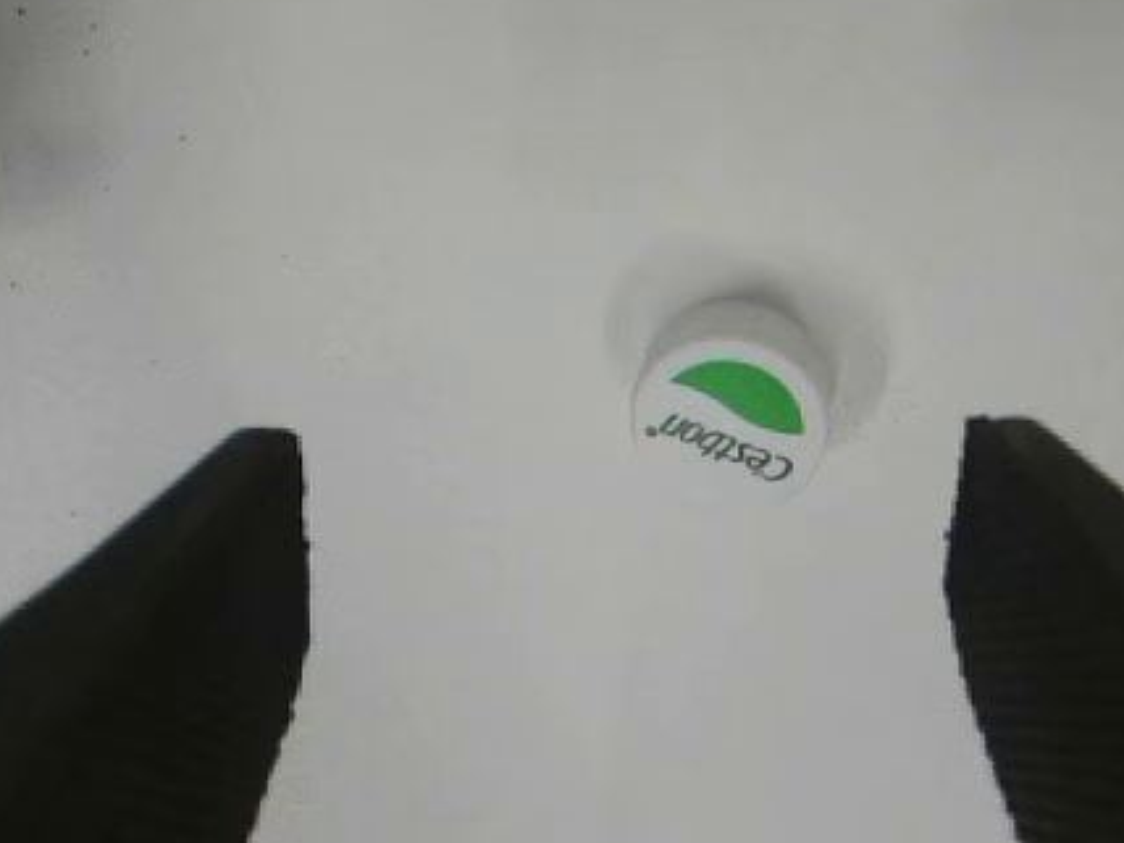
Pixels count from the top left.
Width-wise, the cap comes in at 0.03 metres.
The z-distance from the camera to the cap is 0.19 metres.
